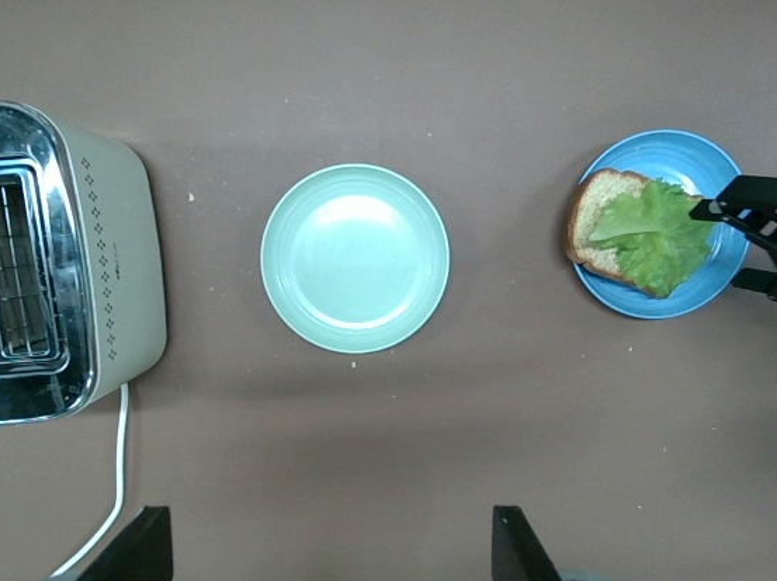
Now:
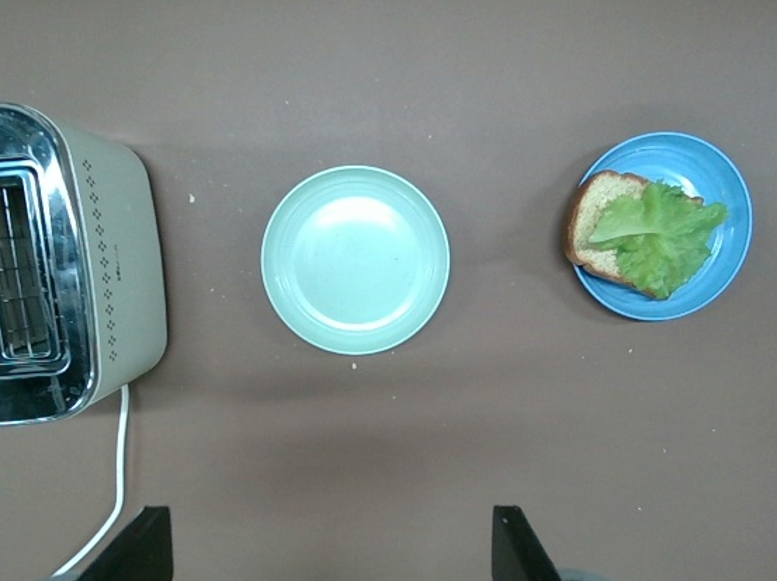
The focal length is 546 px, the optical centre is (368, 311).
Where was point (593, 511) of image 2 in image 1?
[593, 510]
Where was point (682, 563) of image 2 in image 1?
[682, 561]
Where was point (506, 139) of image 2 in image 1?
[506, 137]
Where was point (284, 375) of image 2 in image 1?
[284, 374]
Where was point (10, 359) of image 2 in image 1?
[9, 358]
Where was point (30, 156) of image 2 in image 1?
[28, 154]
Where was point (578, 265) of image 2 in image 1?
[578, 264]
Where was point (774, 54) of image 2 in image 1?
[775, 51]
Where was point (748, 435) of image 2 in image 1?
[748, 434]
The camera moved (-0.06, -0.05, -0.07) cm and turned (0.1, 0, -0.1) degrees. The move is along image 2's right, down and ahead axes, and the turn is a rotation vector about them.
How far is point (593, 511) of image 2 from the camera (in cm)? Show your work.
Same point in image 1: (593, 510)
Lens distortion: small
Without the rotation = (593, 510) rotated by (-0.1, 0, 0.1) degrees = (593, 511)
Disparity in x = 593 − 593 = 0 px, too small to triangulate
Depth ≈ 63.8 cm
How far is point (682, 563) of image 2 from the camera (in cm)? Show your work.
Same point in image 1: (682, 561)
Lens distortion: small
Without the rotation = (682, 561) rotated by (-0.1, 0, 0.1) degrees = (682, 563)
Disparity in x = 682 − 682 = 0 px, too small to triangulate
Depth ≈ 64.8 cm
